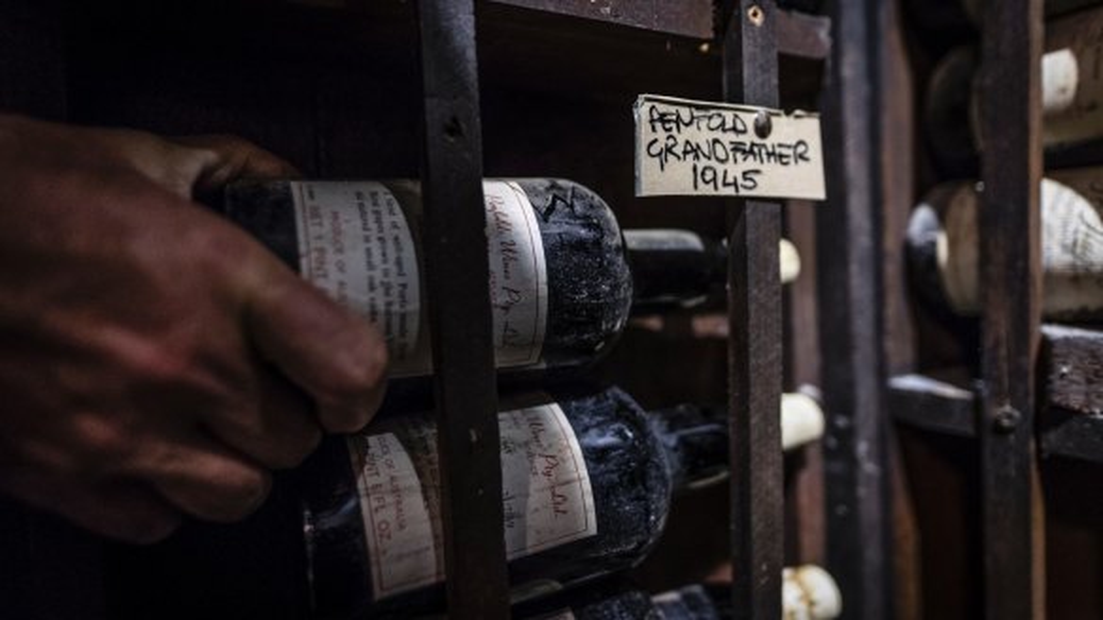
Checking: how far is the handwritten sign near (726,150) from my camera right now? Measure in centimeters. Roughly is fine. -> 43 centimeters
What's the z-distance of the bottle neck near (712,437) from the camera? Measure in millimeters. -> 504 millimeters
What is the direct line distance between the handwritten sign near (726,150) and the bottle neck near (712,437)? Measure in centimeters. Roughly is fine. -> 16 centimeters
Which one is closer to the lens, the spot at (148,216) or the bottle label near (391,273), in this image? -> The spot at (148,216)
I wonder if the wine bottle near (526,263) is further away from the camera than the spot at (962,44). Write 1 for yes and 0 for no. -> 0
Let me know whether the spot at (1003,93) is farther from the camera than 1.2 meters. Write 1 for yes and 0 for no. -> 0
